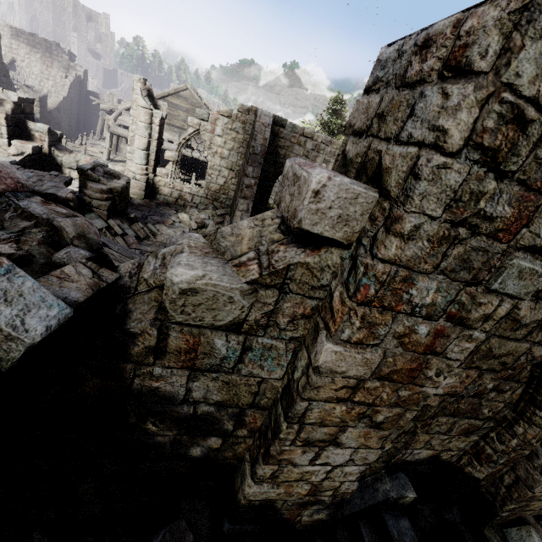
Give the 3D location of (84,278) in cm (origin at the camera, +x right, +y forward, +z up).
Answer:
(-134, 195, -5)

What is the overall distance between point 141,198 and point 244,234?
553 inches

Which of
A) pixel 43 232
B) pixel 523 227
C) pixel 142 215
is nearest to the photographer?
pixel 523 227

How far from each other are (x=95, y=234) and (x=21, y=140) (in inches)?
587

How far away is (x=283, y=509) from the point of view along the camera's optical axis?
323 centimetres

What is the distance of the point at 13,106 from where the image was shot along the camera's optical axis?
39.0ft

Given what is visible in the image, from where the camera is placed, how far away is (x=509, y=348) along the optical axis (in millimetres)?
2910

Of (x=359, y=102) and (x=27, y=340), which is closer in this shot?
(x=27, y=340)

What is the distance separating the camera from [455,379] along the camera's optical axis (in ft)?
10.0

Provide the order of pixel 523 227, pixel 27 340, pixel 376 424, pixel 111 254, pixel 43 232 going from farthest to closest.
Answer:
pixel 111 254 > pixel 376 424 > pixel 43 232 > pixel 523 227 > pixel 27 340

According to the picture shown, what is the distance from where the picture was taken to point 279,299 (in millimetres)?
2121

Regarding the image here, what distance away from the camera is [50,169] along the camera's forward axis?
44.7ft

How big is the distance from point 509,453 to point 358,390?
396 cm

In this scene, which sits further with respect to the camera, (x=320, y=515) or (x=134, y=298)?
(x=320, y=515)

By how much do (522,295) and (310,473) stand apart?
2609mm

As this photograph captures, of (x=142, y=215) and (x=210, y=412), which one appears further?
(x=142, y=215)

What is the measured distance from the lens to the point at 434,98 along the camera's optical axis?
58.5 inches

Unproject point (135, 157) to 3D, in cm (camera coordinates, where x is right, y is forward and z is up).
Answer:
(-672, 1348, 566)

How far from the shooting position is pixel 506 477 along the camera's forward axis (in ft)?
14.9

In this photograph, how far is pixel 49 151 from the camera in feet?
43.2

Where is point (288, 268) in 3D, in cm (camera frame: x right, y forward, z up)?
(13, 200, 2)

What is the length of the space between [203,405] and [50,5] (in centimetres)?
10688

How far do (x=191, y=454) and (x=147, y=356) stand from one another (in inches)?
60.8
